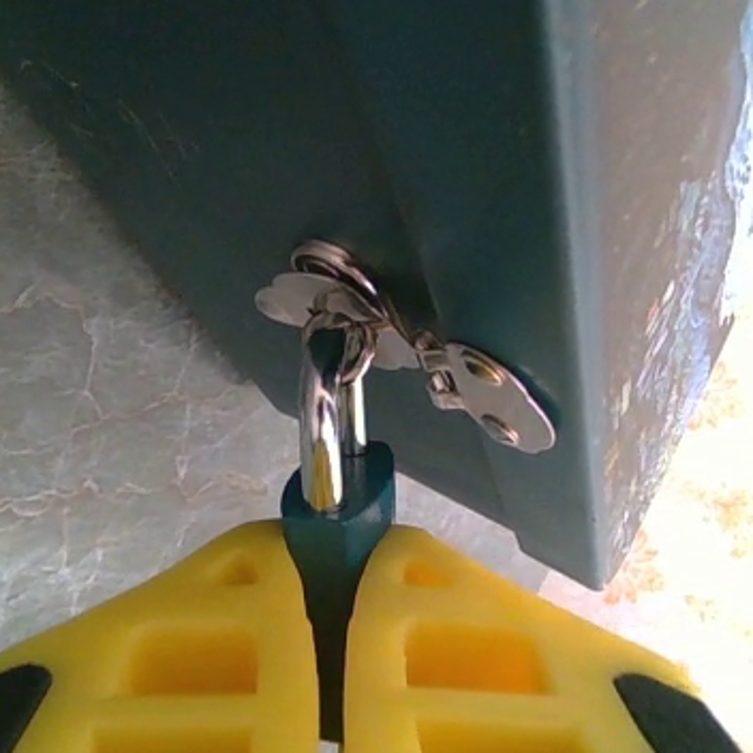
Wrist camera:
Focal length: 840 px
1. In tool terms, how much left/right and up/down until the tool tip points at the padlock at 345,529? Tell me briefly.
You'd go 0.2 cm right and 1.3 cm up.
2. How far to the left or right of where the gripper is pointing is the starry-night box at 501,9? Tell me briefly.
About 1.0 cm right, I think.
3. In the gripper's frame of reference, is the starry-night box at 501,9 up or down from the jaws' axis, and how much? Tell me briefly.
The starry-night box at 501,9 is 6.4 cm up.
